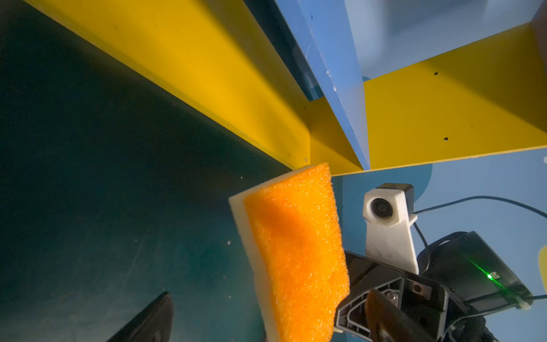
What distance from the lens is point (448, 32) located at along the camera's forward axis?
0.421 metres

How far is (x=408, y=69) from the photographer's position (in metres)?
0.398

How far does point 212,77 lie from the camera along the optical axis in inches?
9.00

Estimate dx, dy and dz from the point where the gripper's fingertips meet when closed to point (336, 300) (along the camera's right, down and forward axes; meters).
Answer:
(0.051, 0.025, 0.048)

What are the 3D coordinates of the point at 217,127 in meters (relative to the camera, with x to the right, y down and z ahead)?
(-0.066, -0.074, 0.245)

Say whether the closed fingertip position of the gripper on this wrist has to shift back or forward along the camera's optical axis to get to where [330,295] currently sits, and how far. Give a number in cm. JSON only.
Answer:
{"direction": "forward", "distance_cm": 4.4}

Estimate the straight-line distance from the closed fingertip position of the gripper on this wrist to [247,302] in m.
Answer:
0.201

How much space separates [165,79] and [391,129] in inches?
16.19

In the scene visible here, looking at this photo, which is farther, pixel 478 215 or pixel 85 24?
pixel 478 215

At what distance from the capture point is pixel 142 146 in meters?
0.169

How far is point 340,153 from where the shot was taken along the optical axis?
44.4 centimetres

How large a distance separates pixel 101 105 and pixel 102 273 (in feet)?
0.386

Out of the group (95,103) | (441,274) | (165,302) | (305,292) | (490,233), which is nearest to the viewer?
(165,302)

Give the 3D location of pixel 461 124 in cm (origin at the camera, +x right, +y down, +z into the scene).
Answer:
(34.0, -10.9, 33.8)

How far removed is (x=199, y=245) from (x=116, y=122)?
12.9cm

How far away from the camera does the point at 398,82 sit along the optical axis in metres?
0.403

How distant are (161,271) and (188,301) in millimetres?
44

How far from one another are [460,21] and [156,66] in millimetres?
594

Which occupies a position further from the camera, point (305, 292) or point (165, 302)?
point (305, 292)

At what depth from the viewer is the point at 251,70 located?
0.297 meters

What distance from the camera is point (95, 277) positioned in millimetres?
137

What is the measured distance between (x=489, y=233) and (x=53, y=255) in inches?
37.34

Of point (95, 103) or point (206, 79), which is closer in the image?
point (95, 103)

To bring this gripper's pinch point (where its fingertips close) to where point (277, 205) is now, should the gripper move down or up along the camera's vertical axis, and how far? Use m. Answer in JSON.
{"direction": "up", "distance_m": 0.043}

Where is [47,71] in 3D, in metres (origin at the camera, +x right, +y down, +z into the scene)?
(-0.143, -0.073, 0.125)

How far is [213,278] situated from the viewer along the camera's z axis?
8.76 inches

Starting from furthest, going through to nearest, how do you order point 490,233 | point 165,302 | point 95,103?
point 490,233 → point 95,103 → point 165,302
